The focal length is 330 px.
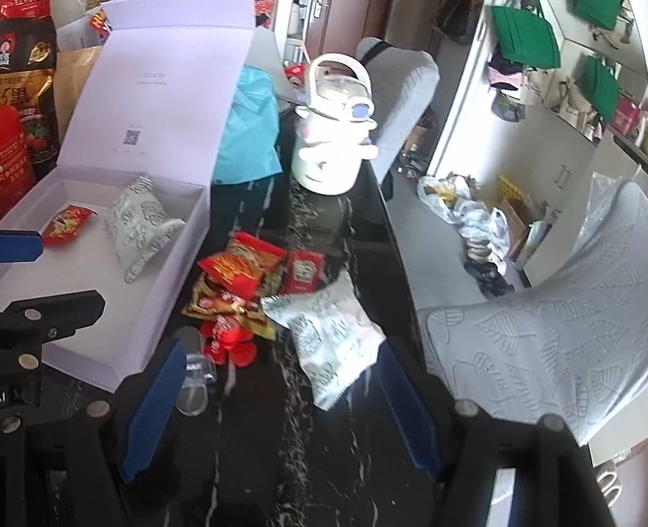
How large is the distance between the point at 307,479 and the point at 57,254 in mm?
347

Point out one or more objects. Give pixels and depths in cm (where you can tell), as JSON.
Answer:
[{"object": "red snack packet", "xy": [70, 221], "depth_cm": 29.3}, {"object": "leaf-patterned covered chair", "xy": [579, 328]}, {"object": "green-patterned white pouch", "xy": [139, 226], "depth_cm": 27.3}, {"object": "white kettle", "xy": [332, 134], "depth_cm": 39.7}, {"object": "open lilac box", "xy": [155, 312], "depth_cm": 23.7}]

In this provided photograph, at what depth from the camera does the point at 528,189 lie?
2016 millimetres

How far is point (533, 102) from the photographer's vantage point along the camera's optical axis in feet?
5.401

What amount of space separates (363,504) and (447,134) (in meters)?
2.105

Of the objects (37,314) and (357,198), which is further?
(357,198)

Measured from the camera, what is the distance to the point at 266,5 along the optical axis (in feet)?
2.554

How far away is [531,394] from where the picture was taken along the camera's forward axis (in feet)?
2.016

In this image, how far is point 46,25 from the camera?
21.1cm

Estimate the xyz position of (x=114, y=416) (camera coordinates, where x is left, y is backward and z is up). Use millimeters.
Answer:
(51, -64, -40)

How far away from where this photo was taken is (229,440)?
220 millimetres

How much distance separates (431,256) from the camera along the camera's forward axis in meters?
1.667

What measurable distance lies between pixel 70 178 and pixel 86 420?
39.9cm

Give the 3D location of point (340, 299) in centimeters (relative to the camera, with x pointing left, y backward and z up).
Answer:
(-1.4, -27.1, -3.0)

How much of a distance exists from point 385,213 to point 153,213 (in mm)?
323

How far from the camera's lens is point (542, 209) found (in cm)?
173.1

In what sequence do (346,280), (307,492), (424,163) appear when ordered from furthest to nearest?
(424,163)
(346,280)
(307,492)

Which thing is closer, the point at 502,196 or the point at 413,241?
the point at 413,241
